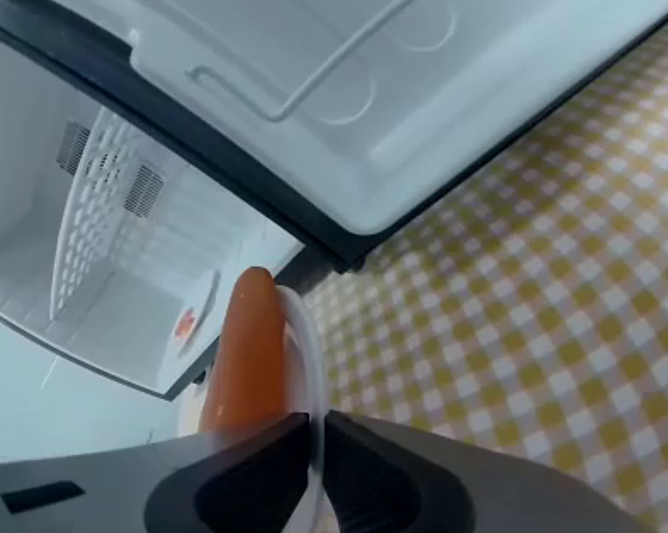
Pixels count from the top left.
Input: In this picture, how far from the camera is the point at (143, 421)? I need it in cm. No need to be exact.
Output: 112 cm.
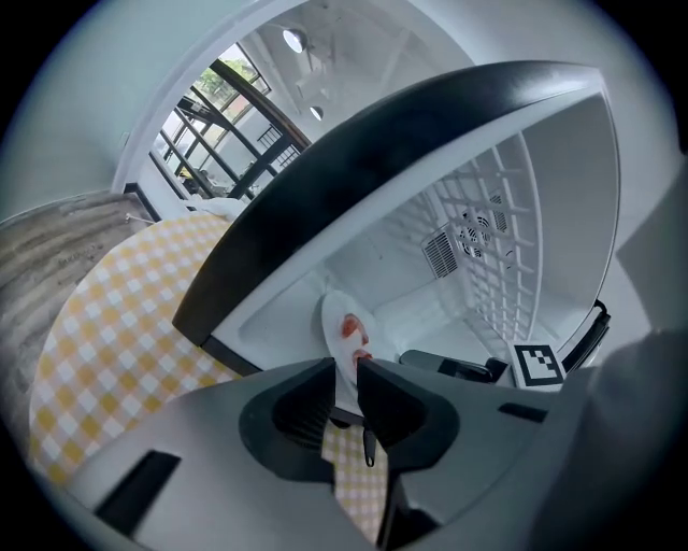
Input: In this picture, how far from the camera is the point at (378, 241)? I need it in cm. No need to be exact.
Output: 26 cm.
